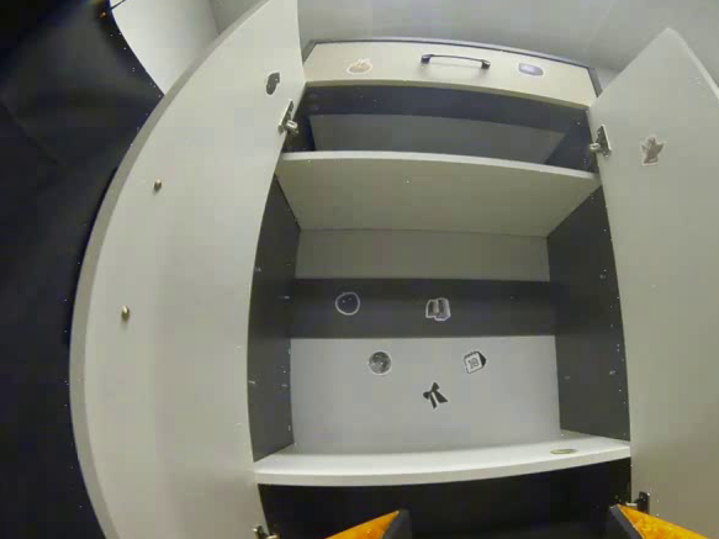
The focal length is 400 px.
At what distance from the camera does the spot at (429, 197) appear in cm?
63.6 centimeters.

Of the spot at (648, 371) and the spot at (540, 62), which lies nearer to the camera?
The spot at (648, 371).

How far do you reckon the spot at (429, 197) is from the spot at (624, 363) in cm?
41.8 centimeters.

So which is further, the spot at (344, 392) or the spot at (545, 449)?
The spot at (344, 392).

